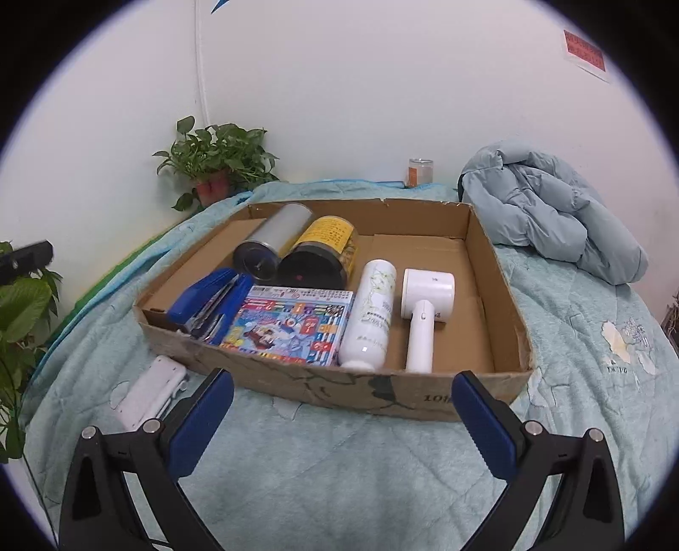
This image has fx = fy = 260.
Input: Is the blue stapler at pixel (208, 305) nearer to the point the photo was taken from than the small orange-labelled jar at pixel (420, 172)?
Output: Yes.
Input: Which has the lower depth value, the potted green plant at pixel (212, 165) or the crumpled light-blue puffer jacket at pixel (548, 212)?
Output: The crumpled light-blue puffer jacket.
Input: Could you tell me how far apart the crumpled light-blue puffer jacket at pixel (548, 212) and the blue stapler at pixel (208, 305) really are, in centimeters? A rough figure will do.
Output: 63 centimeters.
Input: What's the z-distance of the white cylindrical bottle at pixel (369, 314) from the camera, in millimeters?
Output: 281 millimeters.
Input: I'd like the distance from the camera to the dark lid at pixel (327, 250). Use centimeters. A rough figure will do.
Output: 34 centimeters.
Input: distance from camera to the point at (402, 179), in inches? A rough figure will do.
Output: 39 inches.
